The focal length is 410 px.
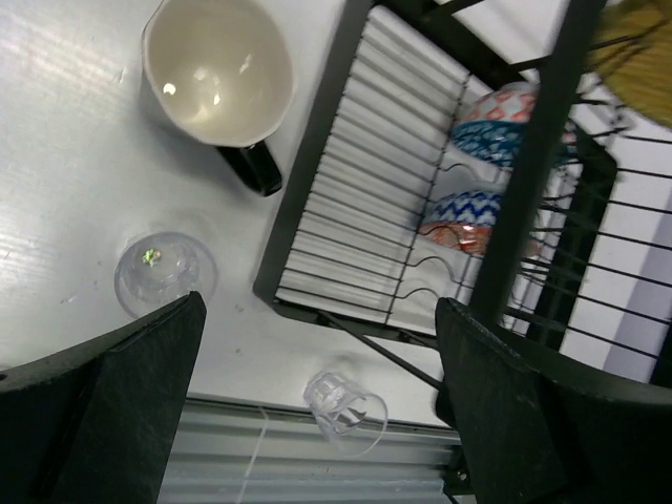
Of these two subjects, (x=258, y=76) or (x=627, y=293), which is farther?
(x=627, y=293)

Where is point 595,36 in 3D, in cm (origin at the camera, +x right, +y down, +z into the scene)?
(10.2, -8.5, 15.8)

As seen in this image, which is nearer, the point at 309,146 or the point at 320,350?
the point at 309,146

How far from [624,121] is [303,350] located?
59.7 centimetres

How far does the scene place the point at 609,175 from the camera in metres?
0.521

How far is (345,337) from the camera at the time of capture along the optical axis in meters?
0.438

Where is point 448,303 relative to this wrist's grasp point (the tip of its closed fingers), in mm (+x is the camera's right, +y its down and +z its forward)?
(43, -2, -17)

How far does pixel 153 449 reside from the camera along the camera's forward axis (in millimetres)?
109

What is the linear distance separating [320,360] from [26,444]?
37.3 cm

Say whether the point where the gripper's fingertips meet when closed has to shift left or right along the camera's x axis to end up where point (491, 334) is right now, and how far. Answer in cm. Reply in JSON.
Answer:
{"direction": "right", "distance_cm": 4.5}

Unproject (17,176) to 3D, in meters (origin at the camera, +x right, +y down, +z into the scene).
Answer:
(-0.213, -0.052, 0.272)

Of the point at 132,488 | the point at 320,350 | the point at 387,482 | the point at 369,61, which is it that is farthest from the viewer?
the point at 387,482

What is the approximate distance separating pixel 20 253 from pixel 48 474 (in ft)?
0.896

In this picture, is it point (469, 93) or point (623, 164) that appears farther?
point (623, 164)

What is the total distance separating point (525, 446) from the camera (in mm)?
78

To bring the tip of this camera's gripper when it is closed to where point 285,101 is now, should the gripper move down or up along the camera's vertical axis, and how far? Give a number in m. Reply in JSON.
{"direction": "up", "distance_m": 0.108}

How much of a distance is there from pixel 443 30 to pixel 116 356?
0.380 m

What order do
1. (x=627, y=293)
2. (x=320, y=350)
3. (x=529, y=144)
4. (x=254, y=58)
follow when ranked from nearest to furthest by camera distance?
1. (x=529, y=144)
2. (x=254, y=58)
3. (x=320, y=350)
4. (x=627, y=293)

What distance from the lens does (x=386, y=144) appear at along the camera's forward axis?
408mm

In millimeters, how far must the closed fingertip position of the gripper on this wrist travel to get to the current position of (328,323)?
207

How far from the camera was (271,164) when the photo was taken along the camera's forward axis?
0.261 m

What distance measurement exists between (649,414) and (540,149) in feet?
0.455

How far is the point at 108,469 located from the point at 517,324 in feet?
1.828

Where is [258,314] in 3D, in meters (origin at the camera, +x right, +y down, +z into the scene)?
(-0.070, 0.056, 0.382)

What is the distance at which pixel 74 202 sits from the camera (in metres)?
0.291

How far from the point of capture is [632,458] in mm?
54

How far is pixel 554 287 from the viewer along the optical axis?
53.8 centimetres
